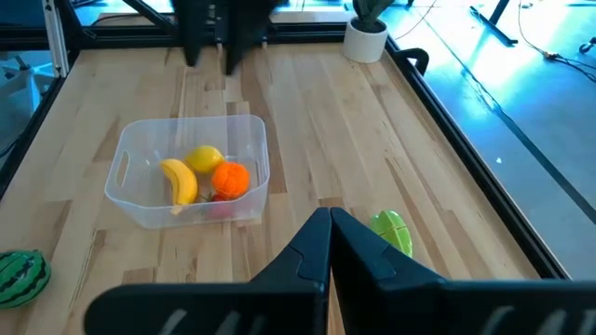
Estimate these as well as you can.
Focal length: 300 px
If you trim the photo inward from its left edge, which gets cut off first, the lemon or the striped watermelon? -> the striped watermelon
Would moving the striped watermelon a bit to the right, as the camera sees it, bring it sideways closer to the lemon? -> yes
